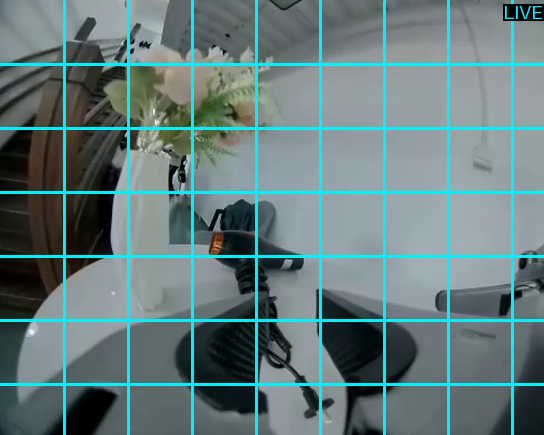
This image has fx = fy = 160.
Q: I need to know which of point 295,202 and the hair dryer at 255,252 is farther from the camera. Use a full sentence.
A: Of the two, point 295,202 and the hair dryer at 255,252, the farther is point 295,202.
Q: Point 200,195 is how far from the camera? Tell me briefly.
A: The depth at point 200,195 is 261.0 centimeters.
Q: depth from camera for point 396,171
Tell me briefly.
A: The distance between the lens and point 396,171 is 61.3 centimeters.
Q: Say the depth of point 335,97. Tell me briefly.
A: Point 335,97 appears at a camera distance of 87.7 centimeters.
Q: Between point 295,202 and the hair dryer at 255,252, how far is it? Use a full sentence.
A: Point 295,202 lies at a distance from the hair dryer at 255,252 of about 79.2 centimeters.
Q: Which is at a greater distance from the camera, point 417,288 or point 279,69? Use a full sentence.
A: Of point 417,288 and point 279,69, the one farther from the camera is point 279,69.
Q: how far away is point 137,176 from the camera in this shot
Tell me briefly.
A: The camera is separated from point 137,176 by 14.5 centimeters.
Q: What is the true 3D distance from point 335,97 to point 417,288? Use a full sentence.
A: The direct distance between point 335,97 and point 417,288 works out to 118.8 centimeters.
